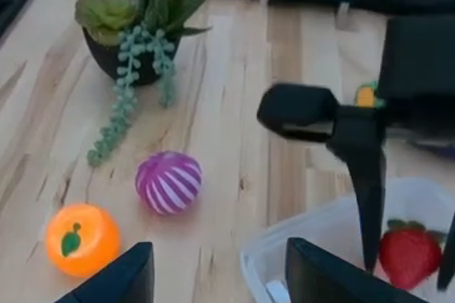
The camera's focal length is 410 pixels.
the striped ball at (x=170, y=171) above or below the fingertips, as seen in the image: Above
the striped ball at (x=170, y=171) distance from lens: 31.6 centimeters
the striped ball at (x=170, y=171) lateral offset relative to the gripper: Left: 1.9 centimeters
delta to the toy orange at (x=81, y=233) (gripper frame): Left: 8.0 centimeters, then down: 7.1 centimeters, then forward: 15.7 centimeters
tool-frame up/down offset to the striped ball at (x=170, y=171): Down: 4.0 centimeters
